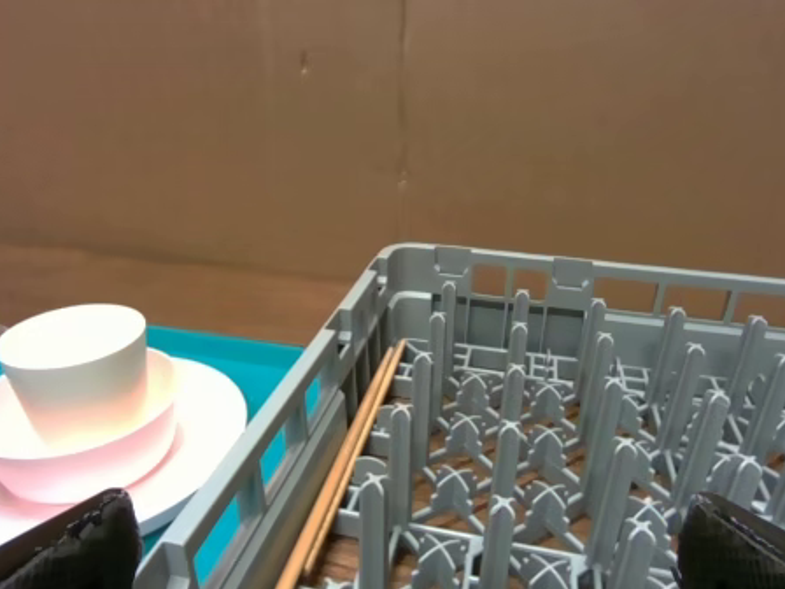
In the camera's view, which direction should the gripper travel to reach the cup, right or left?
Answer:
left
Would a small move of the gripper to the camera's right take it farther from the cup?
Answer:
yes
